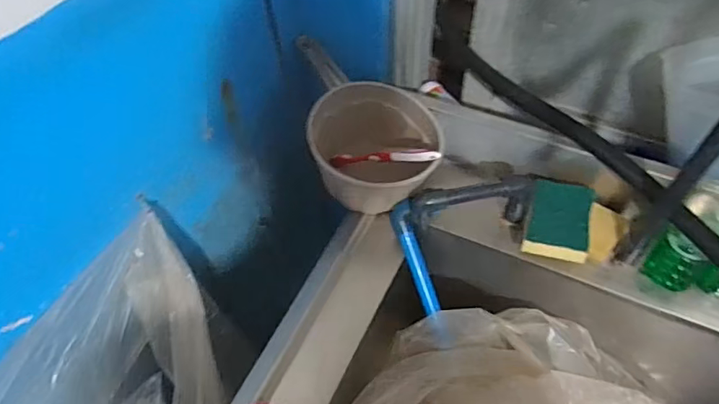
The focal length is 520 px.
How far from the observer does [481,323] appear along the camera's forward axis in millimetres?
669

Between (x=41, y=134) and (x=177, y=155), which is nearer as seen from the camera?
(x=41, y=134)

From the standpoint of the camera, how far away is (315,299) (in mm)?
662

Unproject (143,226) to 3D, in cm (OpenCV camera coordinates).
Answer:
(-24.8, 2.8, 59.3)

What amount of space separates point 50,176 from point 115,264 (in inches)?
4.93

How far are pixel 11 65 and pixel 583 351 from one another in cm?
75.1

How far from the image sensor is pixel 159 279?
0.621 meters

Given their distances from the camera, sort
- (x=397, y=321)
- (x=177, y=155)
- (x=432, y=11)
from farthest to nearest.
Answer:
(x=432, y=11) → (x=397, y=321) → (x=177, y=155)

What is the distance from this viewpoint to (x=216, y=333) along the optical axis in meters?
0.710

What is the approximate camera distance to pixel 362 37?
2.300ft

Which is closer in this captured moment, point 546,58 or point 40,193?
point 40,193

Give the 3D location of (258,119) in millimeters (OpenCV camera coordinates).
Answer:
(-145, -118, 739)

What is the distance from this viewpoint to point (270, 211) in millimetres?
866

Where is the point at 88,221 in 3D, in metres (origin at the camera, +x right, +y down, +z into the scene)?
(-0.289, 0.021, 0.552)

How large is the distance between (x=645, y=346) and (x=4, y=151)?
2.683 feet

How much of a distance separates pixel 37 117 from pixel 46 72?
42 mm

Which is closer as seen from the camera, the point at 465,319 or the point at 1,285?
the point at 1,285

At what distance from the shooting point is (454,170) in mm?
779

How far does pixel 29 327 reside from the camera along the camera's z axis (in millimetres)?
520

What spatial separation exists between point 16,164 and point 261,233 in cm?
43.5

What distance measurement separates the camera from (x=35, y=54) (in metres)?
0.448

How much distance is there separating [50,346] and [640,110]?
786 millimetres

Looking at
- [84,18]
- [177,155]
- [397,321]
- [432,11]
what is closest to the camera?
[84,18]
